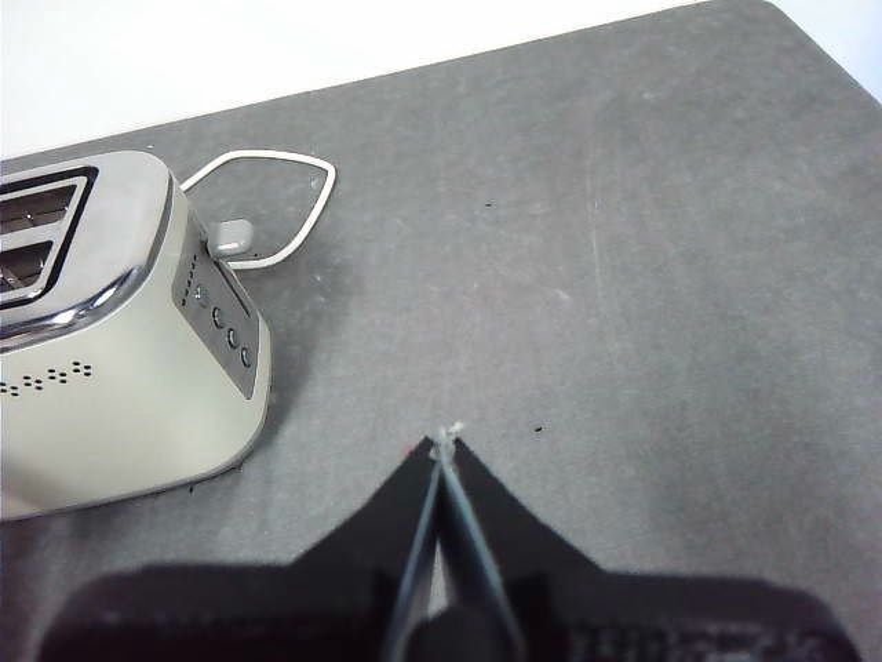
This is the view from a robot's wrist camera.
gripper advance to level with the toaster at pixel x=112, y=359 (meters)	0.18
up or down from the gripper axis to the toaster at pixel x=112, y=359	down
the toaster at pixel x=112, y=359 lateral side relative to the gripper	left
